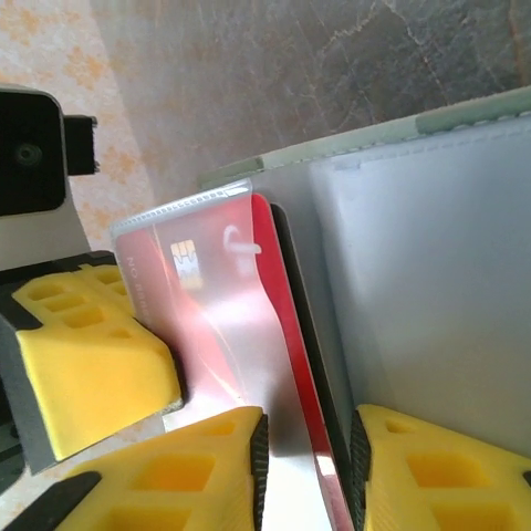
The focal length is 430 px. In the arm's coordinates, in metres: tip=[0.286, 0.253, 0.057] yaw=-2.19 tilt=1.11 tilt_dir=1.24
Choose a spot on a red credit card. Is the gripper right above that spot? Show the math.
Red credit card: pixel (199, 259)
Where the gripper would land: (310, 424)
Error right in the picture ~ -0.029 m
Error up in the picture ~ 0.029 m
Picture right, in the arm's axes = (cos(yaw), sin(yaw)) = (cos(-2.19), sin(-2.19)) = (-0.580, -0.814)
Picture up, in the arm's axes = (-sin(yaw), cos(yaw)) = (0.814, -0.580)
Move = error right * picture right + error up * picture up = -0.029 * (-0.580, -0.814) + 0.029 * (0.814, -0.580) = (0.040, 0.007) m
New position = tip + move = (0.286, 0.253) + (0.040, 0.007) = (0.326, 0.260) m
Distance to move = sqrt(0.040**2 + 0.007**2) = 0.041 m
Lined up (within 0.02 m)? 0.041 >= 0.02, so no
